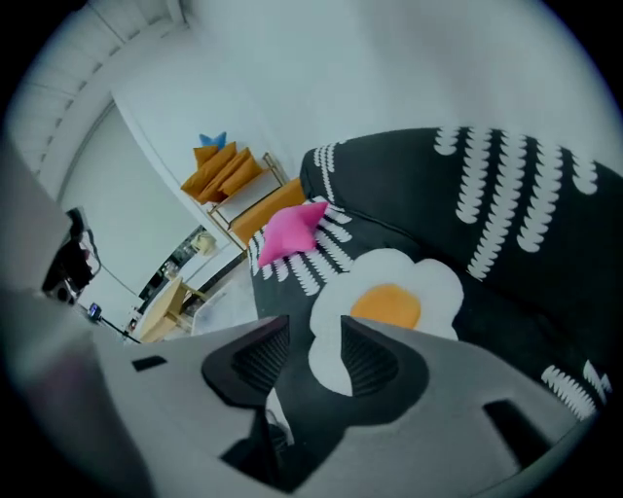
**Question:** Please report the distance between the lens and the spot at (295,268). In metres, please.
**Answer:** 0.511 m

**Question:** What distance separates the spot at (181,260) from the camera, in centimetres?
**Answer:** 162.5 cm

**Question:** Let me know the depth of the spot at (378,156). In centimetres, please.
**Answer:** 37.0 cm

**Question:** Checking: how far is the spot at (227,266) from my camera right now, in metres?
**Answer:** 1.598 m

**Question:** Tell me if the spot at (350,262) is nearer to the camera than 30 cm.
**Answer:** no

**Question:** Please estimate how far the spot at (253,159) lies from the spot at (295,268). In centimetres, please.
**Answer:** 95.3 cm

